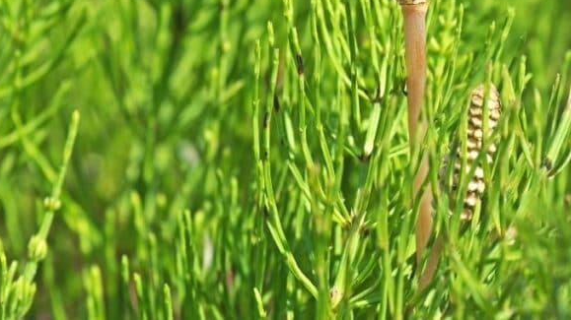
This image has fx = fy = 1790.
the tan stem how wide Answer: 0.2 inches
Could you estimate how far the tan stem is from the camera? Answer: 17.9 inches
